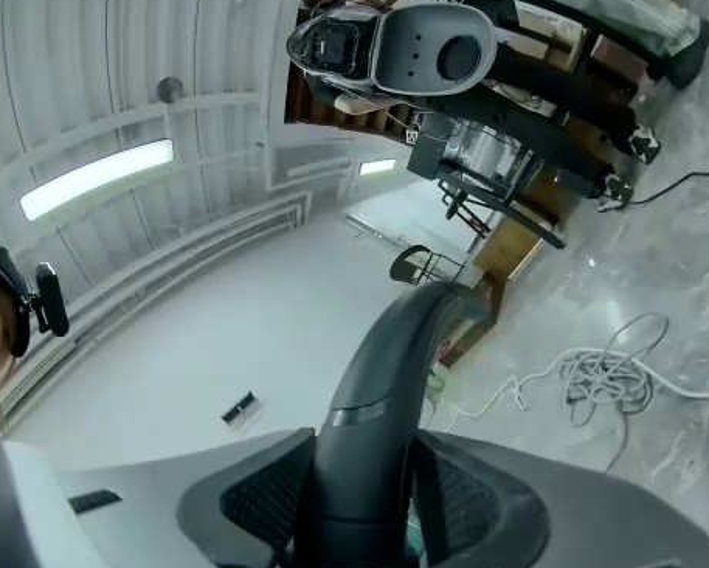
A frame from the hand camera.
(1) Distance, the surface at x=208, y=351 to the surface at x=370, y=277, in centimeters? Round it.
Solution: It's about 190 centimeters.
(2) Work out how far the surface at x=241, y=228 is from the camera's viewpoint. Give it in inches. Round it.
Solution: Maybe 98 inches.
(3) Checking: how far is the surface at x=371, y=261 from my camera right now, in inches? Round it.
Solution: I'd estimate 121 inches.
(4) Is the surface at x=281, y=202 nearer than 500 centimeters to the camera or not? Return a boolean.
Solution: True
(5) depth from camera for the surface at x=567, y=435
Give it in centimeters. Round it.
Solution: I'd estimate 30 centimeters.
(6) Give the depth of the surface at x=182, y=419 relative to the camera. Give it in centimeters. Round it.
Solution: Depth: 133 centimeters.
